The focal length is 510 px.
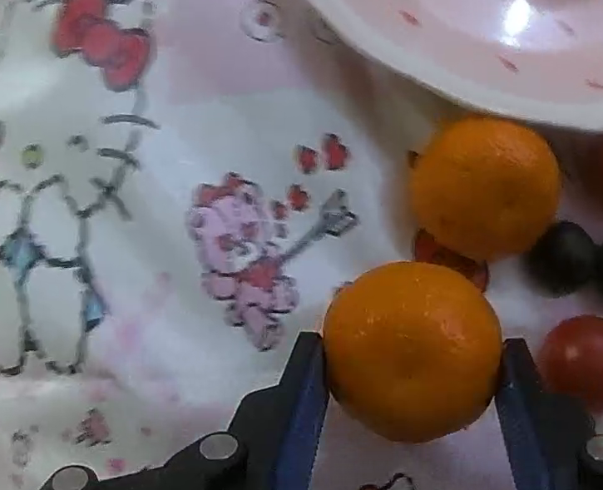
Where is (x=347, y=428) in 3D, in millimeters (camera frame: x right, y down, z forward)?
(12, 54, 144)

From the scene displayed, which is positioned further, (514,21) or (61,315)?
(514,21)

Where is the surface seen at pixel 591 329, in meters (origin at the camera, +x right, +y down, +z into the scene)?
(0.086, 0.027, 0.135)

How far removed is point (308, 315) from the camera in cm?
15.2

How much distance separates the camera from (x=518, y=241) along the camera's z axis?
0.140 m

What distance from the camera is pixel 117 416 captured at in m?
0.140

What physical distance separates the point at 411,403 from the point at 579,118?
0.326ft

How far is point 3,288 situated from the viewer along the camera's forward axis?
0.146 metres

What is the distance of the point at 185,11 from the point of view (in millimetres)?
165

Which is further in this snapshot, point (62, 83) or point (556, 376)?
point (62, 83)

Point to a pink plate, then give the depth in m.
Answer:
(575,37), 0.168 m

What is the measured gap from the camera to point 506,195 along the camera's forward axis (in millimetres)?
133

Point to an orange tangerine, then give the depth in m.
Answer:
[412,348], 0.103 m

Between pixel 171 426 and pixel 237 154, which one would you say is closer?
pixel 171 426

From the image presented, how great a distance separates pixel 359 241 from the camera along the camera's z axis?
0.157 metres

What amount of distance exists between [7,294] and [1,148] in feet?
0.164

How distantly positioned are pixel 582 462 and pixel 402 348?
4.5cm

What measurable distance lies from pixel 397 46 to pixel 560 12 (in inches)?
3.14

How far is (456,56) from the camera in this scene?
16.6cm
